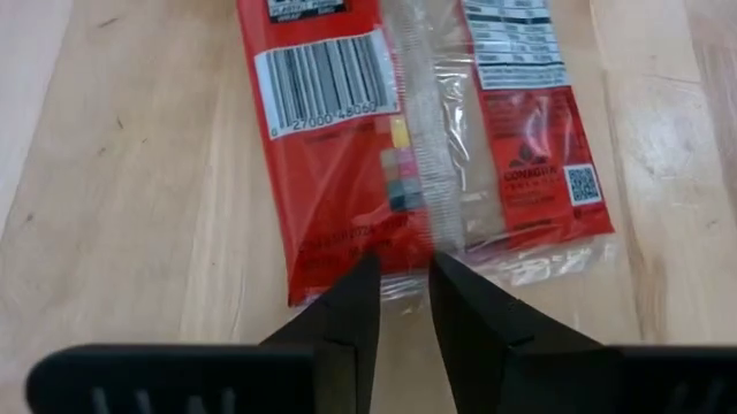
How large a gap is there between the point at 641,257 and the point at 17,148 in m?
0.188

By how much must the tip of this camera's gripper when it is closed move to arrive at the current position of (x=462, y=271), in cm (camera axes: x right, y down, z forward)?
(1.2, -0.4, -1.9)

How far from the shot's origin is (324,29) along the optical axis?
11.1cm

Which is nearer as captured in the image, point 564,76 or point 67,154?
point 67,154

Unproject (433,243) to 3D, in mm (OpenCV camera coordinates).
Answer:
(17, 9, 105)

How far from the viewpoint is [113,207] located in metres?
0.099

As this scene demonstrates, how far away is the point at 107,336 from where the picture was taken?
91mm

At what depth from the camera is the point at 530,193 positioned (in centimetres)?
11.2

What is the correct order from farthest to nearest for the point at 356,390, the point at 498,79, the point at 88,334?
the point at 498,79
the point at 88,334
the point at 356,390

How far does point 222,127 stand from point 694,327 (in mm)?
159

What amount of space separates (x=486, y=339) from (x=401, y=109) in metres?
0.068

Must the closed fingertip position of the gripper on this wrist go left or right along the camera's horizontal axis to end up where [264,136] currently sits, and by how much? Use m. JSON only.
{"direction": "left", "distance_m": 0.041}

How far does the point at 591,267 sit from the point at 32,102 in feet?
0.563

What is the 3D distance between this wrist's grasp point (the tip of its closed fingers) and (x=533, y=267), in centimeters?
4.0

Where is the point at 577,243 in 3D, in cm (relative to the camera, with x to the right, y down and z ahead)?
(6.5, 1.0, 11.8)

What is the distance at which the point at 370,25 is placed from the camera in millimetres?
113

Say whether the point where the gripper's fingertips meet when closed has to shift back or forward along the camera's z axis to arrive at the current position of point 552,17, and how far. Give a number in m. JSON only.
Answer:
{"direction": "forward", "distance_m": 0.032}

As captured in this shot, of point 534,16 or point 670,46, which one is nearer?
point 534,16

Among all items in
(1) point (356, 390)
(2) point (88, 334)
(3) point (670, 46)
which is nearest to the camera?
(1) point (356, 390)

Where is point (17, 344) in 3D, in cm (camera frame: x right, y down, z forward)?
(-8.4, 3.2, 8.8)

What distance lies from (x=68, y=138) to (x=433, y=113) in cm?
10.3

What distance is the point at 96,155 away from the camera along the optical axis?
0.336 ft

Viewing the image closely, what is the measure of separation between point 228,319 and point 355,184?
4.9 cm

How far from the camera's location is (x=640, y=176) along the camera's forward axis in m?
0.129

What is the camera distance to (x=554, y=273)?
114 millimetres

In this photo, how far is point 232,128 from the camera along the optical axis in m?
0.111

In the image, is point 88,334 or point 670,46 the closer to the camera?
point 88,334
